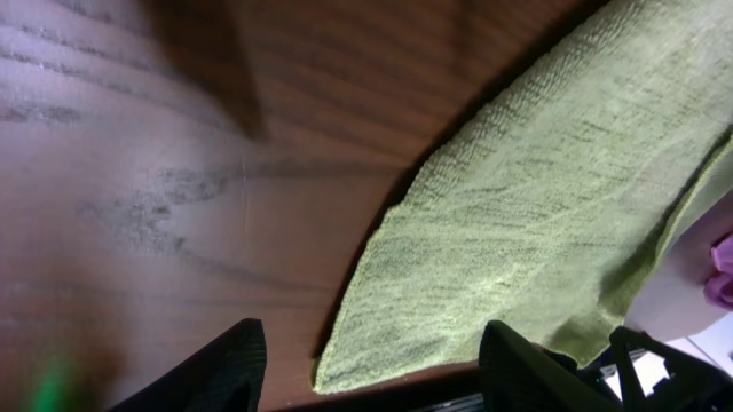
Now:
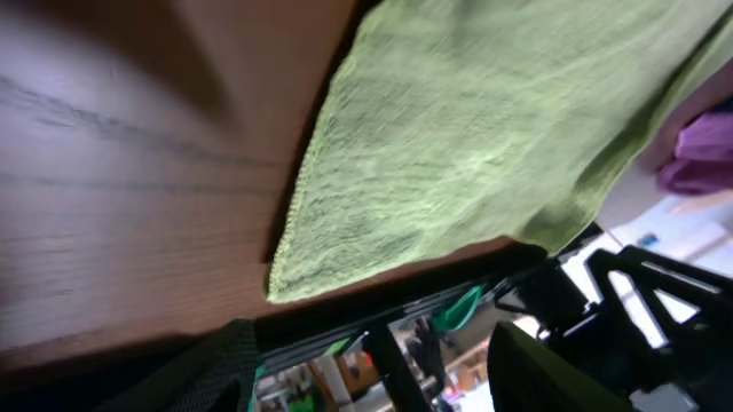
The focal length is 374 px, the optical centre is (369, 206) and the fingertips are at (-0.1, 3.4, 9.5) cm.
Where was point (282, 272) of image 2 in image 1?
[326, 368]
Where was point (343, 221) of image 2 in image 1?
[376, 329]
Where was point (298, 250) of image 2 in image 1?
[340, 351]
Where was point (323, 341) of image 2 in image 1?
out of view
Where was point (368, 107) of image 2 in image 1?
[393, 254]
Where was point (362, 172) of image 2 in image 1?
[391, 294]
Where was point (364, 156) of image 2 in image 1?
[392, 284]
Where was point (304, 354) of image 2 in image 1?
out of view
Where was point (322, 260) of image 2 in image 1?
[358, 360]
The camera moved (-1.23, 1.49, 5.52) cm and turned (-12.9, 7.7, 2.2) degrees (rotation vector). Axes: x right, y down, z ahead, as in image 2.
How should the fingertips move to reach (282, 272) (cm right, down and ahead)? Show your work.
In image 1: (326, 368)
Lens distortion: small
Corrected for the turn = (326, 368) rotated by (12.9, -7.7, -2.2) degrees = (283, 280)
Parallax in y = 280 − 272 = 8 px, too small to triangulate
Estimated depth ≈ 17.5 cm
Right of the camera = (x − centre x) × depth / focal length = (282 − 369) × 17.5 / 374 = -4.1 cm
Down from the camera = (y − centre y) × depth / focal length = (272 − 206) × 17.5 / 374 = 3.1 cm
From the fingertips = (right, down, depth) − fingertips = (-4.1, 3.1, 17.5) − (-0.1, 3.4, 9.5) = (-4.0, -0.3, 8.0) cm
Between the fingers? no
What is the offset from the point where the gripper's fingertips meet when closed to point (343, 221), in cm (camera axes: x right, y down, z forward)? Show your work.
In image 1: (376, 329)
Lens distortion: small
Corrected for the turn = (376, 329) rotated by (12.9, -7.7, -2.2) degrees = (329, 242)
Parallax in y = 242 − 221 = 21 px
Pixels from centre = 242 − 206 = 36 px
Depth = (focal length × move down − pixels from centre × move ahead) / parallax = (374 × 1.49 − 36 × 5.52) / 21 = (557.26 − 198.72) / 21 = 358.54 / 21 = 17.1 cm
Right of the camera = (x − centre x) × depth / focal length = (343 − 369) × 17.1 / 374 = -1.2 cm
Down from the camera = (y − centre y) × depth / focal length = (221 − 206) × 17.1 / 374 = 0.7 cm
From the fingertips = (right, down, depth) − fingertips = (-1.2, 0.7, 17.1) − (-0.1, 3.4, 9.5) = (-1.1, -2.7, 7.6) cm
Between the fingers? no
